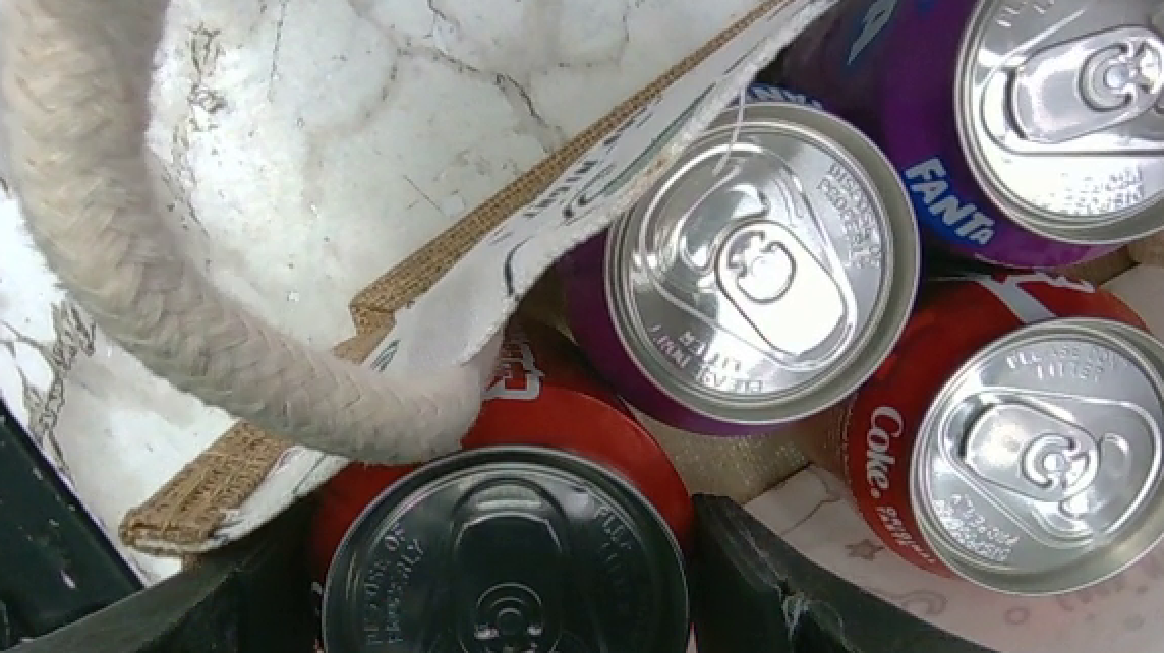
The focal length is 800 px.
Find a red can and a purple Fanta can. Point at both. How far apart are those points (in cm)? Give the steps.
Red can: at (998, 448), depth ≈ 14.5 cm
Purple Fanta can: at (1016, 66), depth ≈ 13.0 cm
Gap across the image ≈ 6.4 cm
Depth gap = 14.5 - 13.0 = 1.5 cm
Straight-line distance = sqrt(gap across the image^2 + depth gap^2) = sqrt(6.4^2 + 1.5^2) = 6.6 cm
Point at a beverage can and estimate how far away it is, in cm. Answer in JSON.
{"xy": [505, 588], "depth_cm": 11.5}
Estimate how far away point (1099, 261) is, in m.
0.220
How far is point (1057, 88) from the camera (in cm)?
13.0
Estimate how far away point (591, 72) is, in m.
0.236
